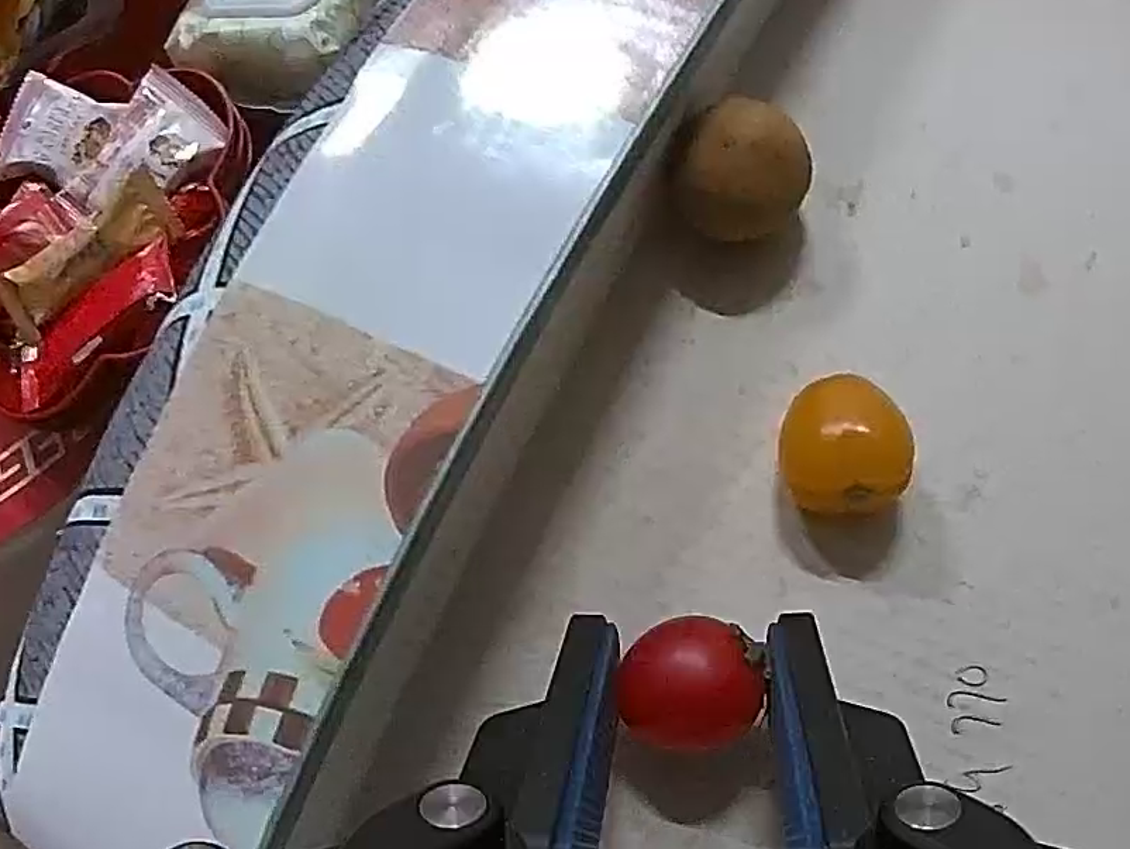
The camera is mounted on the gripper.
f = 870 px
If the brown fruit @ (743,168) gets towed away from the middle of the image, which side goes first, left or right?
right
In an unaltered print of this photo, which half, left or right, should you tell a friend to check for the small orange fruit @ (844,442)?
right
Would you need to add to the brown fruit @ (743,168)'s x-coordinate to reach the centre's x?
no
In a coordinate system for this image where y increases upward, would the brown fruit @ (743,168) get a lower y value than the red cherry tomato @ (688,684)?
no
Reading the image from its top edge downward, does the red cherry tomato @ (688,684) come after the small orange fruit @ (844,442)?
yes
